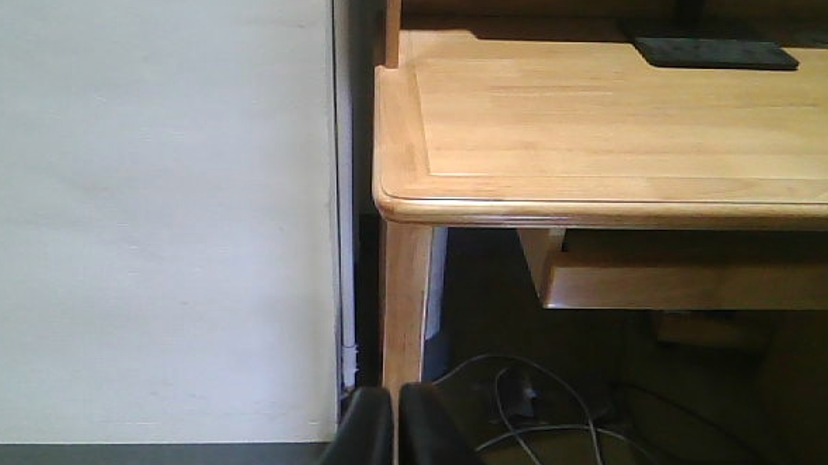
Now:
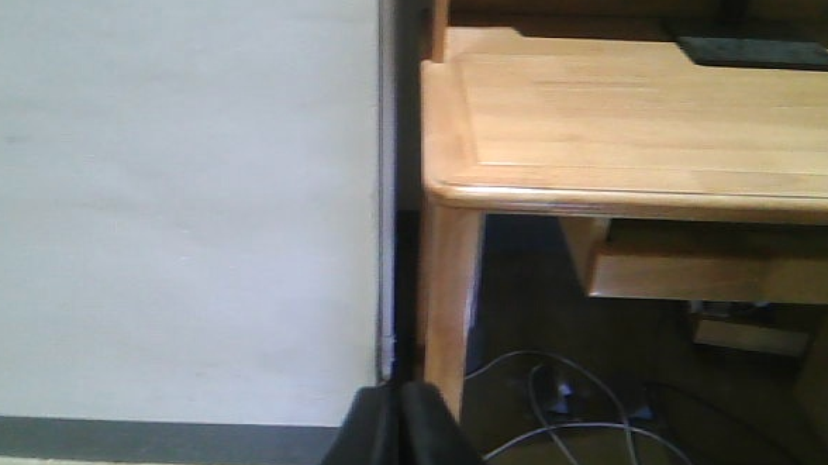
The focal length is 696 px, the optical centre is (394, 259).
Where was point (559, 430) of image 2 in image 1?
[525, 434]
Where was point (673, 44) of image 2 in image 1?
[630, 45]
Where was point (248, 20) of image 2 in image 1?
[190, 26]
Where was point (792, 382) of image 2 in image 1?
[753, 378]
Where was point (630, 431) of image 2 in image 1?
[595, 433]
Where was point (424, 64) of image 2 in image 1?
[377, 69]
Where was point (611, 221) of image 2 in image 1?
[566, 232]
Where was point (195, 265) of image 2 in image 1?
[144, 281]
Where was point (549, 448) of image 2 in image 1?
[515, 453]
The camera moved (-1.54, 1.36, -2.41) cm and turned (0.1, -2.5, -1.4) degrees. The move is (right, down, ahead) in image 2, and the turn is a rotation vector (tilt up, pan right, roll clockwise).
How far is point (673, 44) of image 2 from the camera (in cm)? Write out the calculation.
Same point in image 1: (630, 45)
Lens distortion: small
With the camera's turn undone = (630, 45) rotated by (-0.1, 2.5, 1.4) degrees = (670, 49)
Disparity in y = 49 − 44 = 5 px, too small to triangulate
Depth ≈ 87.0 cm
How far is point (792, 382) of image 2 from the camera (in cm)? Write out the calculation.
Same point in image 1: (753, 378)
Lens distortion: small
With the camera's turn undone = (753, 378) rotated by (-0.1, 2.5, 1.4) degrees = (789, 391)
Disparity in y = 391 − 382 = 9 px, too small to triangulate
Depth ≈ 144.3 cm
